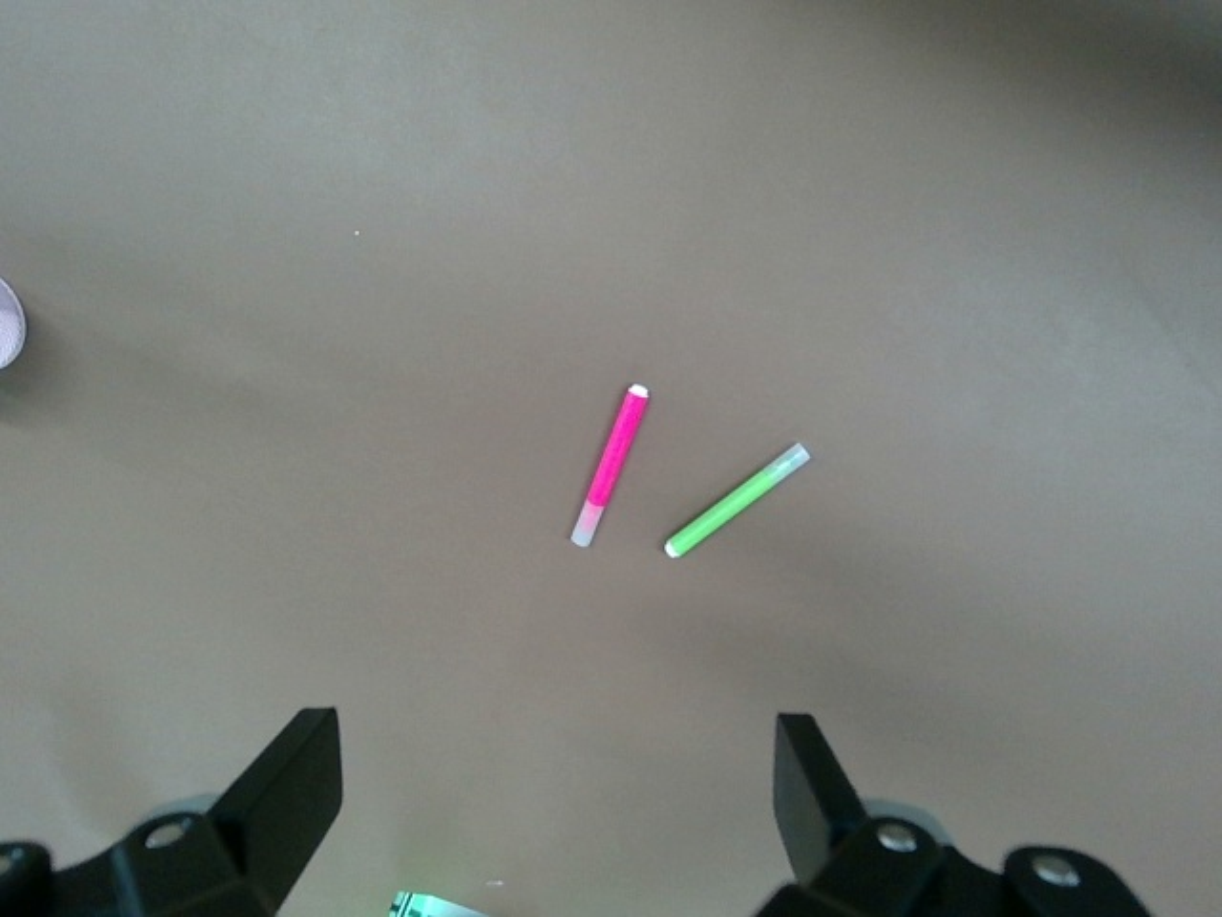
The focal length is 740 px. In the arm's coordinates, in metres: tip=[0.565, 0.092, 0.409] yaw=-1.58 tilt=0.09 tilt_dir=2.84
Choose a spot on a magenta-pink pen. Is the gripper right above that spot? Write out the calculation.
Magenta-pink pen: pixel (634, 405)
Where the gripper would land: (610, 431)
Error right in the picture ≈ 0.019 m
Error up in the picture ≈ 0.019 m
Picture right, in the arm's axes = (cos(yaw), sin(yaw)) = (cos(-1.58), sin(-1.58)) = (-0.009, -1.000)
Picture up, in the arm's axes = (-sin(yaw), cos(yaw)) = (1.000, -0.009)
Move = error right × picture right + error up × picture up = 0.019 × (-0.009, -1.000) + 0.019 × (1.000, -0.009) = (0.019, -0.019) m
New position = tip + move = (0.565, 0.092) + (0.019, -0.019) = (0.584, 0.073) m
Distance to move = √(0.019² + (-0.019)²) = 0.027 m
Lined up (within 0.02 m)? 0.027 ≥ 0.02, so no
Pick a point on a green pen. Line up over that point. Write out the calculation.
Green pen: pixel (795, 457)
Where the gripper would land: (610, 431)
Error right in the picture ≈ 0.140 m
Error up in the picture ≈ -0.022 m
Picture right, in the arm's axes = (cos(yaw), sin(yaw)) = (cos(-1.58), sin(-1.58)) = (-0.009, -1.000)
Picture up, in the arm's axes = (-sin(yaw), cos(yaw)) = (1.000, -0.009)
Move = error right × picture right + error up × picture up = 0.140 × (-0.009, -1.000) + (-0.022) × (1.000, -0.009) = (-0.023, -0.140) m
New position = tip + move = (0.565, 0.092) + (-0.023, -0.140) = (0.542, -0.048) m
Distance to move = √((-0.023)² + (-0.140)²) = 0.142 m
Lined up before moving (within 0.02 m)? 0.142 ≥ 0.02, so no
